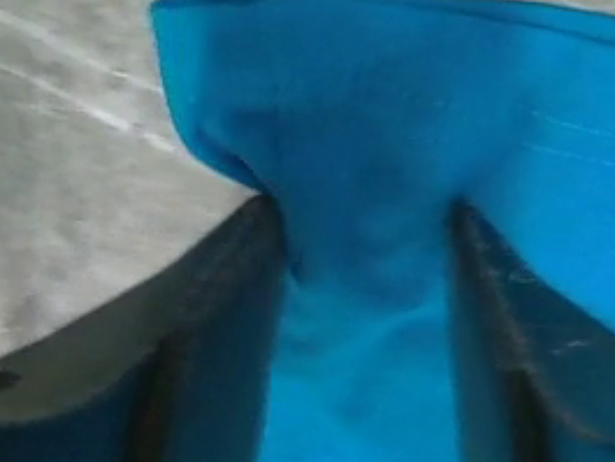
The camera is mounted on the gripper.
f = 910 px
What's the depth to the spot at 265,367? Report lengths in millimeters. ~145 mm
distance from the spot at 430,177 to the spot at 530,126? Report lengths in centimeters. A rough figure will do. ~2 cm
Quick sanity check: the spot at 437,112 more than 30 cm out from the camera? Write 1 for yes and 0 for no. 0
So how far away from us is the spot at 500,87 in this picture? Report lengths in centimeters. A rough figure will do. ~13 cm
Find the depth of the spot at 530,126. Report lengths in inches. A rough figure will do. ~5 in
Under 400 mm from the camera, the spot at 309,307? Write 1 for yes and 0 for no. 1
